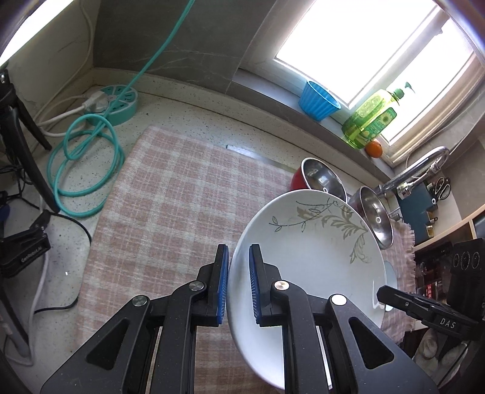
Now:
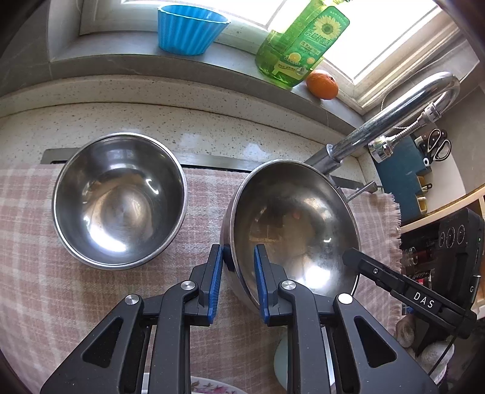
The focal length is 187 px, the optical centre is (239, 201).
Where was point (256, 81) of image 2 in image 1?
[344, 143]
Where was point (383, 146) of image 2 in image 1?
[405, 189]
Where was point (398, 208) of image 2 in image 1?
[413, 233]
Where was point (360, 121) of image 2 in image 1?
[391, 172]
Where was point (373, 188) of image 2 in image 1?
[397, 218]
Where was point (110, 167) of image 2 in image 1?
[308, 173]
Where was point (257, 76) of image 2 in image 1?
[344, 140]
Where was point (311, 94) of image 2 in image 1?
[367, 153]
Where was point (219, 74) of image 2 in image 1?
[329, 136]
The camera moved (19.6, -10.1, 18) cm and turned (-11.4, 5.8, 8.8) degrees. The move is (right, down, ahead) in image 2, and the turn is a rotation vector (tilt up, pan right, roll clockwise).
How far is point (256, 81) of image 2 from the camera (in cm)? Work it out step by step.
Same point in image 1: (344, 143)
Lens distortion: too large to triangulate
Depth ≈ 25.8 cm
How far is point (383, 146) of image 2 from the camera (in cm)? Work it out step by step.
Same point in image 1: (405, 189)
Lens distortion: too large to triangulate
Depth ≈ 28.0 cm
